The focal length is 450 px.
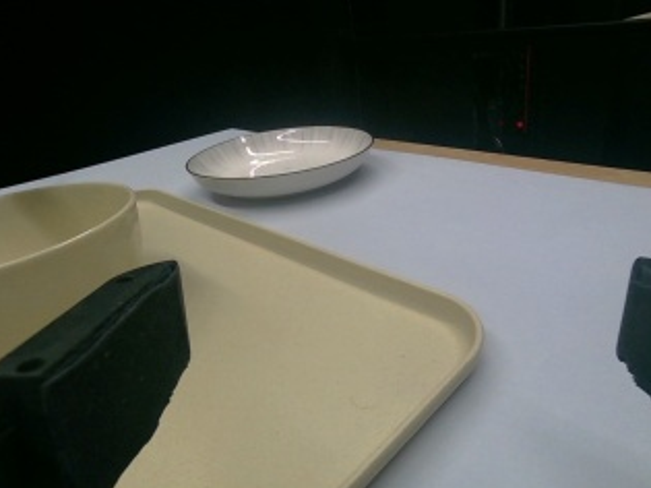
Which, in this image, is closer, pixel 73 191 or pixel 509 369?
pixel 509 369

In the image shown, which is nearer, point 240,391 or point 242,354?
point 240,391

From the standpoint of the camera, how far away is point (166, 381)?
0.082 m

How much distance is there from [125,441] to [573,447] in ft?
0.458

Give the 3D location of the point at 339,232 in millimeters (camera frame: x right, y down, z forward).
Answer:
(11, -8, 319)

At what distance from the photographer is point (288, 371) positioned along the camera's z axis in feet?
0.638

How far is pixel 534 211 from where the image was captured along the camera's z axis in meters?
0.308

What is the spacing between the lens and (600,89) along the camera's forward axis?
1277 mm

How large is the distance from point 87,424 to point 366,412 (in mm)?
122

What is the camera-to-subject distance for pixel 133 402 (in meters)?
0.072

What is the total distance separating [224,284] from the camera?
0.270 metres

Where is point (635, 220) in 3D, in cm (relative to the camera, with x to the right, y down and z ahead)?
(20.3, -1.6, 27.6)

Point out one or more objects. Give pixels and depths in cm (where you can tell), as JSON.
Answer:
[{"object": "tray", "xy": [339, 340], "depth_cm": 20.8}, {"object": "bowl", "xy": [27, 255]}]

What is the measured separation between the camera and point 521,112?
1372mm

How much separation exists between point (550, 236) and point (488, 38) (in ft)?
4.010

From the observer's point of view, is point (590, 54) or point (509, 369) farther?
point (590, 54)

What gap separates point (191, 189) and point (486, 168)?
0.285m

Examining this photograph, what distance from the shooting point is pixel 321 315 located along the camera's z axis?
22.7 cm
